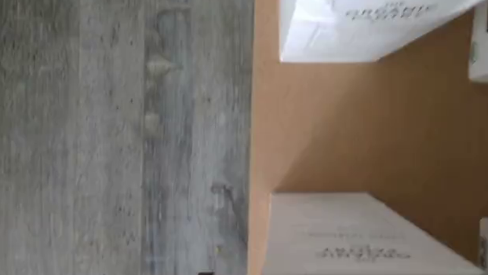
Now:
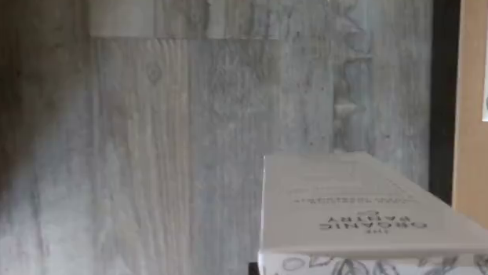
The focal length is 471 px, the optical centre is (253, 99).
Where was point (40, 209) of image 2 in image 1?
out of view
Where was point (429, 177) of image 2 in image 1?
hidden
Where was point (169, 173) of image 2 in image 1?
out of view
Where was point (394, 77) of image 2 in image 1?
[215, 30]
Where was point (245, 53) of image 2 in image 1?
[41, 2]
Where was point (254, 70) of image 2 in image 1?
[50, 21]
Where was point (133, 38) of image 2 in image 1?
out of view
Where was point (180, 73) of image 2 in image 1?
out of view
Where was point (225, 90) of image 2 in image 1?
[15, 44]
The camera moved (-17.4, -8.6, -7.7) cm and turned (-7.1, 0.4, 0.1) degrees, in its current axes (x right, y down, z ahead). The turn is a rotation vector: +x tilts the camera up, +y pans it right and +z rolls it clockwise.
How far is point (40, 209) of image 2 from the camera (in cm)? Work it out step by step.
Match in image 1: out of view, so can't triangulate
Depth by eye ≈ 47.4 cm
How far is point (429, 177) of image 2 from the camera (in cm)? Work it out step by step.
Match in image 1: hidden, so can't triangulate
Depth by eye ≈ 46.9 cm
